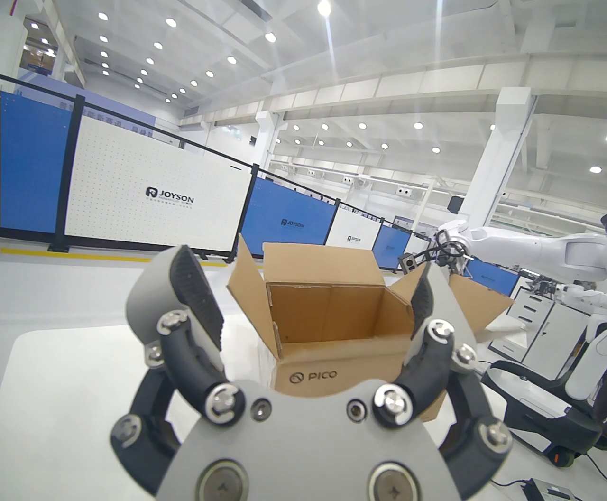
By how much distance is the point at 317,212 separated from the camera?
10.786 feet

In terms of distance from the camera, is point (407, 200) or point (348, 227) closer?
point (348, 227)

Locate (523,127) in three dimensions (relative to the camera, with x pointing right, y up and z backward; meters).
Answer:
(5.798, 3.358, -5.691)

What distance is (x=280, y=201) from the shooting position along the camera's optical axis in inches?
111.97

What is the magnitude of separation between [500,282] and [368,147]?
739.3 centimetres

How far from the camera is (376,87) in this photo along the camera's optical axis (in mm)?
8081

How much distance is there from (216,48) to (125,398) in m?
12.69

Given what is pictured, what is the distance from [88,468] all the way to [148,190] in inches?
88.25

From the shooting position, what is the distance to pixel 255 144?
11033 mm

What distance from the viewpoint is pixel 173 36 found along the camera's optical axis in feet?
28.41

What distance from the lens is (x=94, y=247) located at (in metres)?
1.87

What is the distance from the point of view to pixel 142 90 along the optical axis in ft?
34.22

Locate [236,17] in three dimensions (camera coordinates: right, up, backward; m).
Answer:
(-2.595, 8.163, -7.388)

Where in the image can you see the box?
(332, 313)

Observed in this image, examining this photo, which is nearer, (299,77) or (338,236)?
(338,236)

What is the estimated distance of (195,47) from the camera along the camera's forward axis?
9.07 m

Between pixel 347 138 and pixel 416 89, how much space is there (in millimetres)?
3593

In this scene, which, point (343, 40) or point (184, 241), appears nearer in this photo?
point (184, 241)
